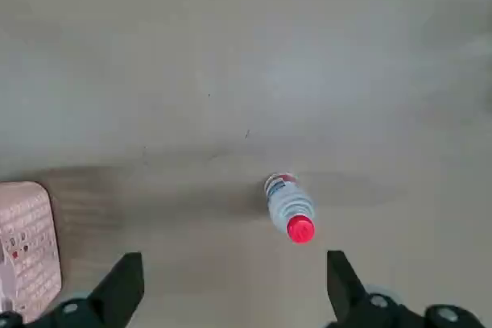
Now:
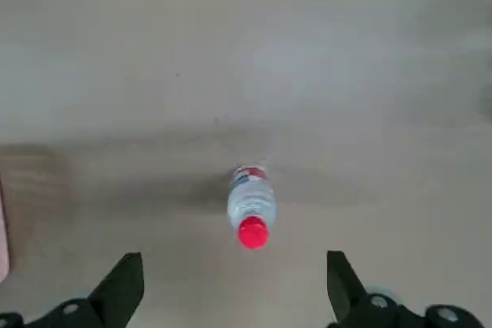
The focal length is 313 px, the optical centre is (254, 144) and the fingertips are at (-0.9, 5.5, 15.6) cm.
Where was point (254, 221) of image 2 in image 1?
[300, 218]
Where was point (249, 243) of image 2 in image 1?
[298, 239]
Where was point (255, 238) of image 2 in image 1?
[303, 233]
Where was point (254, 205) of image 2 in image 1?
[297, 205]
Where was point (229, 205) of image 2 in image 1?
[271, 209]
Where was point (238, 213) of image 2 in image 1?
[283, 213]
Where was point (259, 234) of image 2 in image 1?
[306, 230]
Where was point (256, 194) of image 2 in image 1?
[296, 196]
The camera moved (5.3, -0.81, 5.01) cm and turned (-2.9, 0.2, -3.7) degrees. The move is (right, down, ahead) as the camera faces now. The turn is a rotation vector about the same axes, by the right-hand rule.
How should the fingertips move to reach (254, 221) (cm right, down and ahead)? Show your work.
Match in image 1: (300, 218)
Lens distortion: small
Without the rotation = (300, 218) rotated by (2.9, -0.2, 3.7) degrees = (294, 204)
Shift in x = 294 - 254 = 40 px
Pixels from centre = 294 - 254 = 40 px
Depth = (focal length × move right - pixels from centre × move ahead) / shift = (313 × 5.3 - 40 × 5.01) / 40 = (1658.9 - 200.4) / 40 = 1458.5 / 40 = 36.5 cm
Right of the camera = (x - centre x) × depth / focal length = (254 - 254) × 36.5 / 313 = 0.0 cm
Down from the camera = (y - centre y) × depth / focal length = (221 - 144) × 36.5 / 313 = 9.0 cm
Offset = (right, down, depth) - fingertips = (0.0, 9.0, 36.5) - (-0.9, 5.5, 15.6) = (0.9, 3.5, 20.9) cm
Between the fingers? no
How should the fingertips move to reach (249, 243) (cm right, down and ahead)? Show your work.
Match in image 1: (298, 239)
Lens distortion: small
Without the rotation = (298, 239) rotated by (2.9, -0.2, 3.7) degrees = (291, 224)
Shift in x = 291 - 249 = 42 px
Pixels from centre = 291 - 254 = 37 px
Depth = (focal length × move right - pixels from centre × move ahead) / shift = (313 × 5.3 - 37 × 5.01) / 42 = (1658.9 - 185.37) / 42 = 1473.53 / 42 = 35.1 cm
Right of the camera ≈ -0.6 cm
Down from the camera ≈ 11.3 cm
Offset = (right, down, depth) - fingertips = (-0.6, 11.3, 35.1) - (-0.9, 5.5, 15.6) = (0.3, 5.8, 19.5) cm
Between the fingers? no
